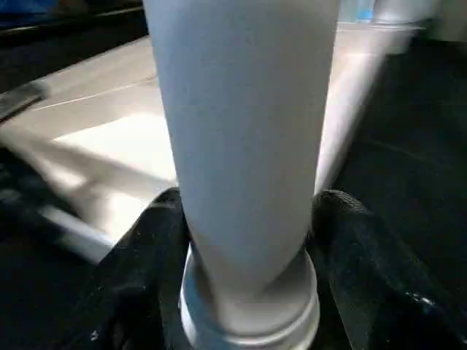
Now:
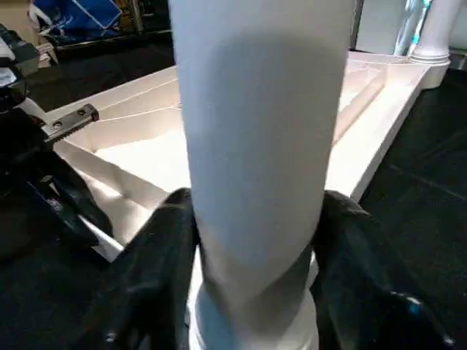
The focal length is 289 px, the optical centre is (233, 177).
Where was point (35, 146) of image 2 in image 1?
out of view
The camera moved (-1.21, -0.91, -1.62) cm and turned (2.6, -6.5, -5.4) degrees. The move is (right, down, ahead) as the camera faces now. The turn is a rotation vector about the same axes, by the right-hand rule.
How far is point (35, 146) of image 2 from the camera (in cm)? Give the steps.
Match in image 1: out of view, so can't triangulate
Depth ≈ 16.4 cm
